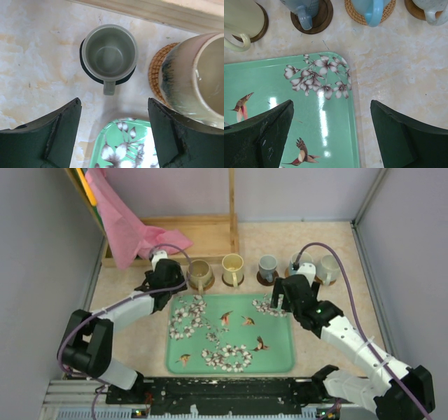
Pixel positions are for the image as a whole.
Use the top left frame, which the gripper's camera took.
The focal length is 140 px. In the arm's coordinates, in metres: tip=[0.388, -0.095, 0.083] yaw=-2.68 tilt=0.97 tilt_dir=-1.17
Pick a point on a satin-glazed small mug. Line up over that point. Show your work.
Satin-glazed small mug: pixel (109, 52)
Where the gripper would land: (111, 100)
Error right in the picture ≈ -0.003 m
Error up in the picture ≈ 0.072 m
Picture right, in the arm's axes = (cos(yaw), sin(yaw)) = (cos(-2.68), sin(-2.68)) = (-0.895, -0.445)
Picture up, in the arm's axes = (-sin(yaw), cos(yaw)) = (0.445, -0.895)
Move = error right * picture right + error up * picture up = -0.003 * (-0.895, -0.445) + 0.072 * (0.445, -0.895) = (0.035, -0.063) m
Target = tip + move = (0.388, -0.095) + (0.035, -0.063) = (0.423, -0.158) m
Length of the move = sqrt(0.035^2 + (-0.063)^2) = 0.072 m
Lined up before the move (within 0.02 m)? 0.072 >= 0.02, so no
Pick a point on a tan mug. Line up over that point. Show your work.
Tan mug: pixel (196, 77)
Where the gripper would land: (111, 100)
Error right in the picture ≈ 0.072 m
Error up in the picture ≈ 0.022 m
Picture right, in the arm's axes = (cos(yaw), sin(yaw)) = (cos(-2.68), sin(-2.68)) = (-0.895, -0.445)
Picture up, in the arm's axes = (-sin(yaw), cos(yaw)) = (0.445, -0.895)
Move = error right * picture right + error up * picture up = 0.072 * (-0.895, -0.445) + 0.022 * (0.445, -0.895) = (-0.055, -0.052) m
Target = tip + move = (0.388, -0.095) + (-0.055, -0.052) = (0.333, -0.147) m
Length of the move = sqrt((-0.055)^2 + (-0.052)^2) = 0.076 m
Lined up before the move (within 0.02 m)? 0.076 >= 0.02, so no
